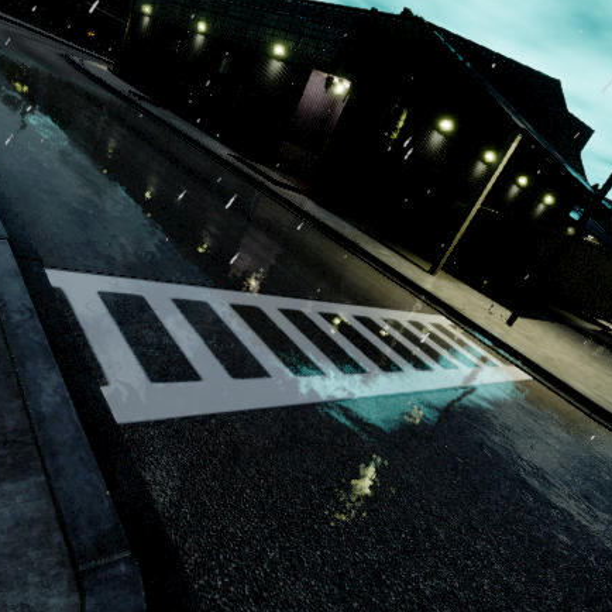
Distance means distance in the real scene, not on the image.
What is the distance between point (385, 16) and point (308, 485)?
66.8ft

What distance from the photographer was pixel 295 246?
1278 centimetres

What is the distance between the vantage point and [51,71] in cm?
2404

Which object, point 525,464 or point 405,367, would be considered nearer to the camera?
point 525,464

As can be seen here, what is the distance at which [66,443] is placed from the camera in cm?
304

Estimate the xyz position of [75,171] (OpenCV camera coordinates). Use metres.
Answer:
(-5.13, -2.97, 9.81)

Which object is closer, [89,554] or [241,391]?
[89,554]

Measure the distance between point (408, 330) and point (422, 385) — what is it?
2.69 meters

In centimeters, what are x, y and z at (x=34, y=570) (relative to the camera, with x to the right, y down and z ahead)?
(-144, 141, 226)

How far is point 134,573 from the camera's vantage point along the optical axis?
8.10ft

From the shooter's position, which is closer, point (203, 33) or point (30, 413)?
point (30, 413)

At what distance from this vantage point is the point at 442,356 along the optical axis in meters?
9.77

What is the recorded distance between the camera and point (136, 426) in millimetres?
3886

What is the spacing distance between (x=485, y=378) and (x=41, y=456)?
882 cm

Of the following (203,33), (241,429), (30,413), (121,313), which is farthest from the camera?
(203,33)

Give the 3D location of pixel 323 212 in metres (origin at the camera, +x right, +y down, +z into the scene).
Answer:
(0.71, -3.95, 19.43)

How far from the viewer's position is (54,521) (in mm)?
2541

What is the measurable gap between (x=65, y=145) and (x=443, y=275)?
13.8 meters

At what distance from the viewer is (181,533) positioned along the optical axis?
3.16m

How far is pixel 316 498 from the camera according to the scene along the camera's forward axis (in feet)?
13.6

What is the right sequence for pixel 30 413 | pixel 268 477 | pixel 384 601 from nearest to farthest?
pixel 30 413 → pixel 384 601 → pixel 268 477

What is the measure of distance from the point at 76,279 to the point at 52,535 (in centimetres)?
392

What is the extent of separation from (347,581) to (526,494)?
12.0 feet
